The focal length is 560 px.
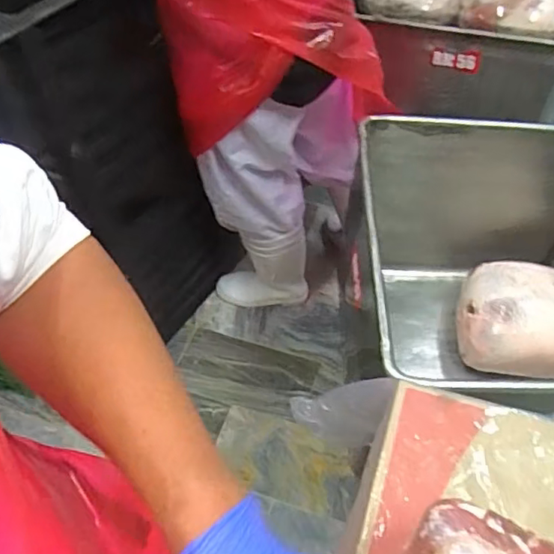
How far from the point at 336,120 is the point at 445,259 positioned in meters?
0.52

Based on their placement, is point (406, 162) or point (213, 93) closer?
point (213, 93)

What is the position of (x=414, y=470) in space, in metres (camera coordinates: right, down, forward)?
(0.164, 0.231, 0.656)

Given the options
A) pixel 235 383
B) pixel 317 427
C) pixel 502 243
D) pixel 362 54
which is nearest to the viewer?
pixel 317 427

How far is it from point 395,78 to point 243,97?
2.218 feet

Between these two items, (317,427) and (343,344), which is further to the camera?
(343,344)

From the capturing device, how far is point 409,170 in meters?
1.28

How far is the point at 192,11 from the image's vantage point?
0.96m

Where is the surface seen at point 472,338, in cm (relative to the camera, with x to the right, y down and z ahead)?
(45.6, 14.3, 127.3)

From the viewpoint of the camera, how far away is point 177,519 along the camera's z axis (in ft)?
1.03

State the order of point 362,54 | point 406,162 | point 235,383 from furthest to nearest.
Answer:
point 235,383
point 406,162
point 362,54

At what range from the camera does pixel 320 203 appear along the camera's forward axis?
197.8 cm

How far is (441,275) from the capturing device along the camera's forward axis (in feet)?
4.93

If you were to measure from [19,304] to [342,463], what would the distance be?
1196mm

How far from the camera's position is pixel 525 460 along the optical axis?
0.65 m

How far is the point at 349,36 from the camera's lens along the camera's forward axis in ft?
3.36

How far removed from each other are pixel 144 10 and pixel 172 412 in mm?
875

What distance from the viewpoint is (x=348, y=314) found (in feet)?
5.40

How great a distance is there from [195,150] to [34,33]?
0.41m

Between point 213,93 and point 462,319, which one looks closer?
point 213,93

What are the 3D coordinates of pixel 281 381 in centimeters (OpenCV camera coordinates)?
(1.3, 29.4, 157.2)

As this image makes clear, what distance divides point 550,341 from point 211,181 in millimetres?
832

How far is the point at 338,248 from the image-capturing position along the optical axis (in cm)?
163.4
